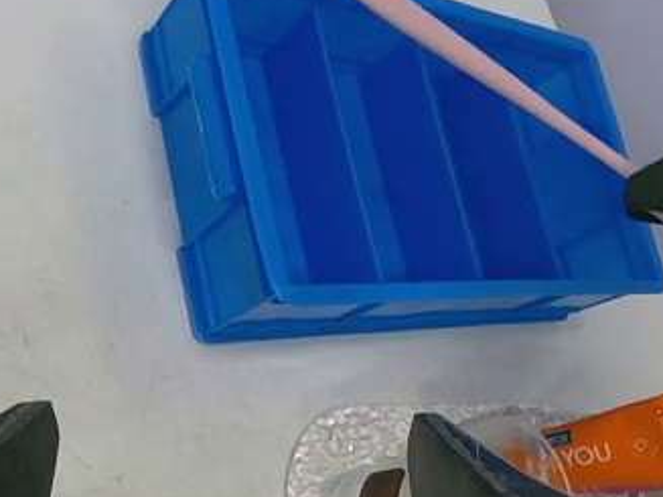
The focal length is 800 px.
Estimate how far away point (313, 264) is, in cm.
47.5
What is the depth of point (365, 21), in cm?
49.0
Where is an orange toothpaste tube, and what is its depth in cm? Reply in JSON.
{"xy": [635, 447], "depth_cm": 39.5}
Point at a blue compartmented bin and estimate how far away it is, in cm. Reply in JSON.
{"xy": [414, 203], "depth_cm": 51.8}
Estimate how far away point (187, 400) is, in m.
0.417
